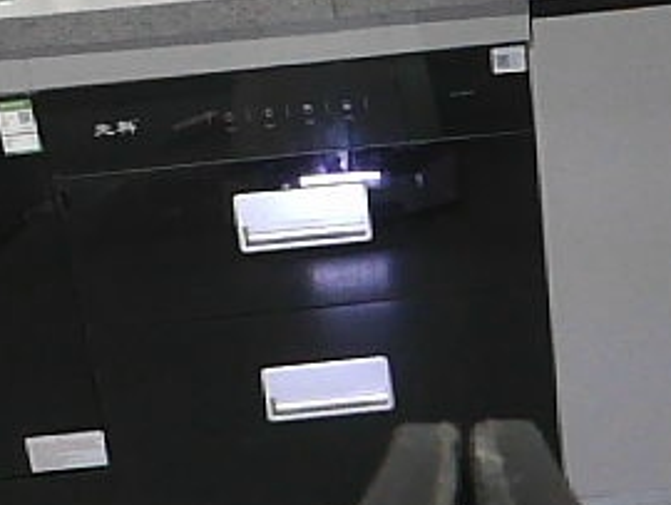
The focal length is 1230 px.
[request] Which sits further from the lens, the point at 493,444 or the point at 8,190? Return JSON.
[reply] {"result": "point at 8,190"}
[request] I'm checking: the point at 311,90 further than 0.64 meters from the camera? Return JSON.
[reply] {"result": true}
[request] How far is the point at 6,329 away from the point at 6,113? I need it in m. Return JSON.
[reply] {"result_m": 0.28}
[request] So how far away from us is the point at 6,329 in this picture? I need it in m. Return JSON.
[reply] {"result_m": 1.61}
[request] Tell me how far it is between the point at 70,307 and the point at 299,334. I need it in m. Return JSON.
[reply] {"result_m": 0.28}
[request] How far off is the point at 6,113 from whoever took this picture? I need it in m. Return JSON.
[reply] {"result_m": 1.51}
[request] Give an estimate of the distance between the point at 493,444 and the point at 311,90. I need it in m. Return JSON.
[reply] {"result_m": 1.36}
